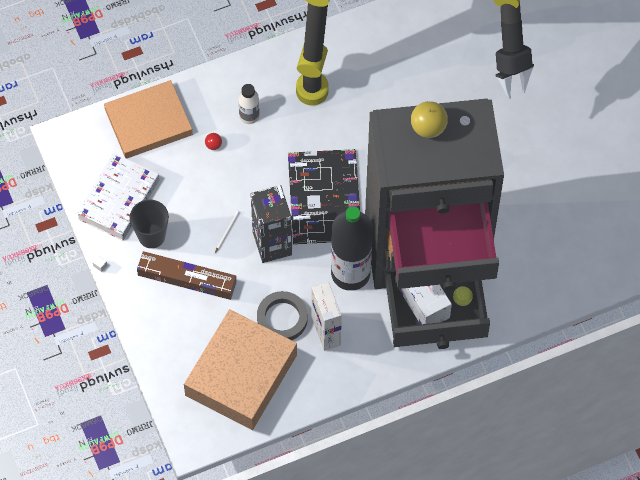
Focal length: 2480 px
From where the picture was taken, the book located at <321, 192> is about 5.61 metres away.
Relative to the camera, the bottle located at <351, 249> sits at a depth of 5.31 metres.
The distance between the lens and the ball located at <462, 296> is 5.44 metres.
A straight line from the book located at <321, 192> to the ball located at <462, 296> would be 0.42 metres long.
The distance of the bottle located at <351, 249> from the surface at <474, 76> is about 0.65 metres.
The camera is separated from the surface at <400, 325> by 5.46 metres.
